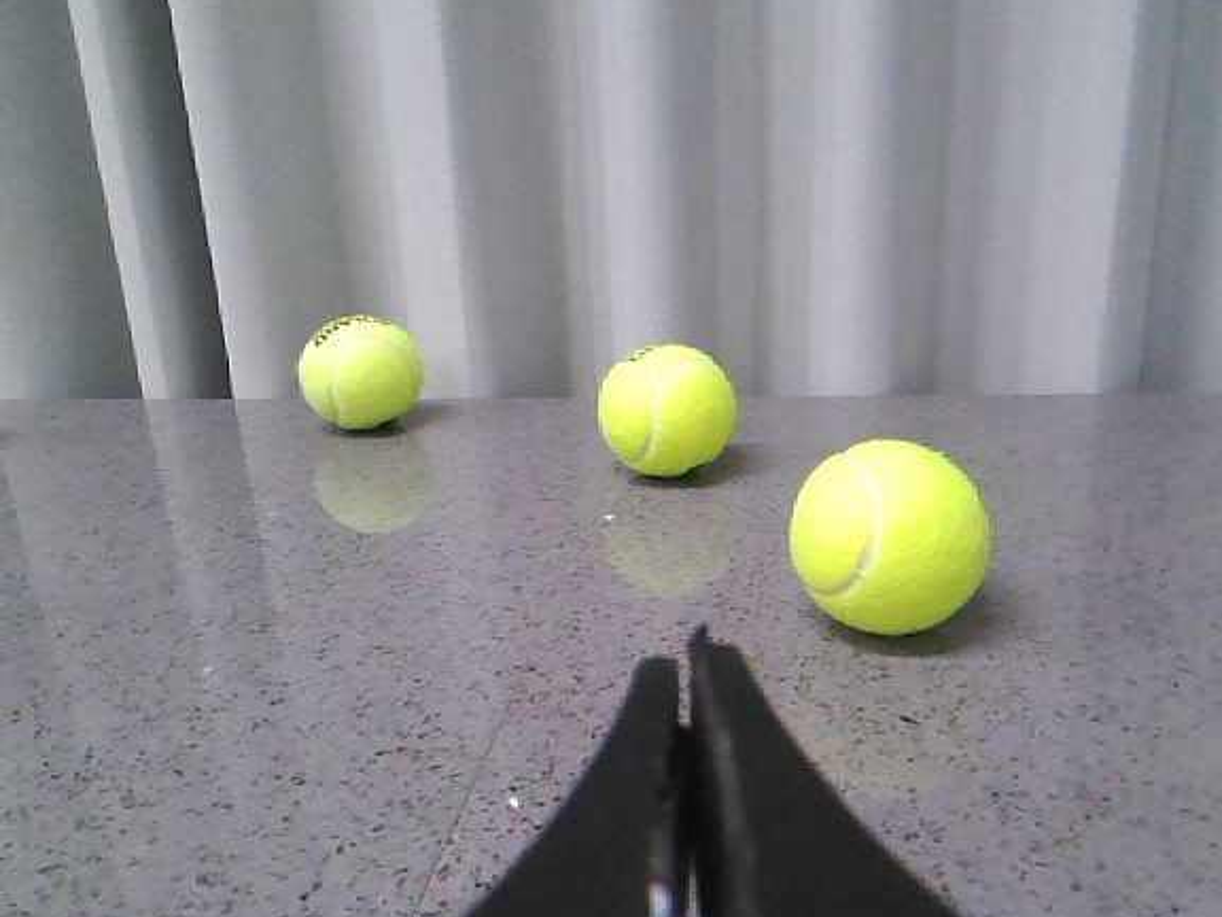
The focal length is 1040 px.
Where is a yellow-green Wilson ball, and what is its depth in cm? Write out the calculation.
Position in the image: (887, 535)
Edge pixels: (819, 466), (960, 607)
Span in the image = √((960 - 819)² + (607 - 466)²) = 199 px
Physical span ≈ 6.5 cm
Distance = focal length · physical span / span in the image = 1040 · 6.5 / 199 = 34.0 cm
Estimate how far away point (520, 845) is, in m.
0.265
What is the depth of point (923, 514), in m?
0.335
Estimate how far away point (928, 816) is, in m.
0.270
